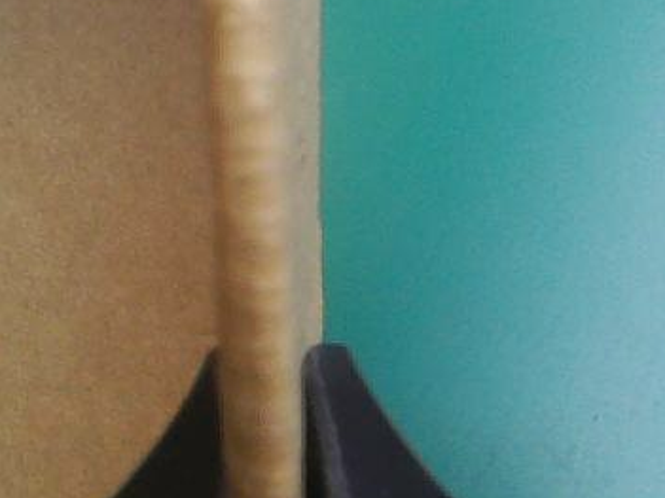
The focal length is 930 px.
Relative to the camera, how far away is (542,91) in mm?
436

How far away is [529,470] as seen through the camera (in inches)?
14.45

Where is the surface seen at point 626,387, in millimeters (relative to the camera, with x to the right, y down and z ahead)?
(111, 52, 373)

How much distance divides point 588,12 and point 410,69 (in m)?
0.087

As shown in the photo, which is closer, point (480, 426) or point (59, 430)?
point (59, 430)

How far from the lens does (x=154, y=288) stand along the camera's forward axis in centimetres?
15.6

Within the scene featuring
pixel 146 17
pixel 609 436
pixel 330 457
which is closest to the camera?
pixel 330 457

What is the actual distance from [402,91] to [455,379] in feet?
0.479

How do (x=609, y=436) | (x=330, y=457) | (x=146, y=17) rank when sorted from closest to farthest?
1. (x=330, y=457)
2. (x=146, y=17)
3. (x=609, y=436)

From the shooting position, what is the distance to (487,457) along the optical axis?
0.373m

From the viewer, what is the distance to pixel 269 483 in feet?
0.291

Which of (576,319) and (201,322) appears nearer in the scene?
(201,322)

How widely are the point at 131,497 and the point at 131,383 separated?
0.259 ft

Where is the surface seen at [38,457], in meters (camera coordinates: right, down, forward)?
(-0.052, 0.036, 0.166)

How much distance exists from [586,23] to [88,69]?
34.9 cm

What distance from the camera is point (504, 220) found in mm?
414

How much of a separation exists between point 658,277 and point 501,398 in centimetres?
8.0

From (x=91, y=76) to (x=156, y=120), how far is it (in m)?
0.012

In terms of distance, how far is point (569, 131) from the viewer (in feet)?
1.390

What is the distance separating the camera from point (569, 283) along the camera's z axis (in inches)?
15.54

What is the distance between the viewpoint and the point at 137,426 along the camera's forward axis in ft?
0.540

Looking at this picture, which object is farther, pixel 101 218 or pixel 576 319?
pixel 576 319

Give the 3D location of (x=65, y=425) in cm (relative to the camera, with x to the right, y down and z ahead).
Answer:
(-4.6, 3.1, 16.4)
